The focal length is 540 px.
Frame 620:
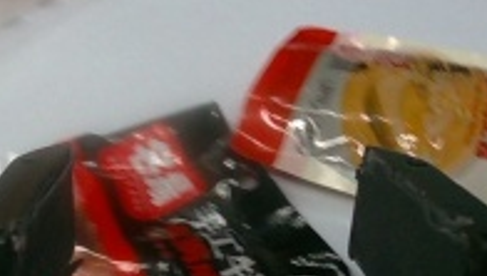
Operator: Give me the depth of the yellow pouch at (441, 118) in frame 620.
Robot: 0.204 metres.
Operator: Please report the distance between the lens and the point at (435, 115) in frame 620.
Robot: 0.205 metres.
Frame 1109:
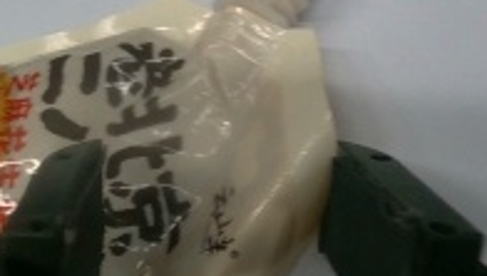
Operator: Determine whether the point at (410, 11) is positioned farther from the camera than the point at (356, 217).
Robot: Yes.
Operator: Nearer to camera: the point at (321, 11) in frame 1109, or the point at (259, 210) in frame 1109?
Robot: The point at (259, 210) in frame 1109.
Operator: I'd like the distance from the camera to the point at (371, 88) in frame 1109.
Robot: 0.128 metres.
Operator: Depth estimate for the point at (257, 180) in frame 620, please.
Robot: 0.198 metres.
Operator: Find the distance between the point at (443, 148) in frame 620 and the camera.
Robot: 0.197 metres.
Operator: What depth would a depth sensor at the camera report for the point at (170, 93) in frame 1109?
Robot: 0.125 metres.
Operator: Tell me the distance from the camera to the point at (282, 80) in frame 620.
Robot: 0.223 metres.
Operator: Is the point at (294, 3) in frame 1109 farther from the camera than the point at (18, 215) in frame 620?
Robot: Yes.
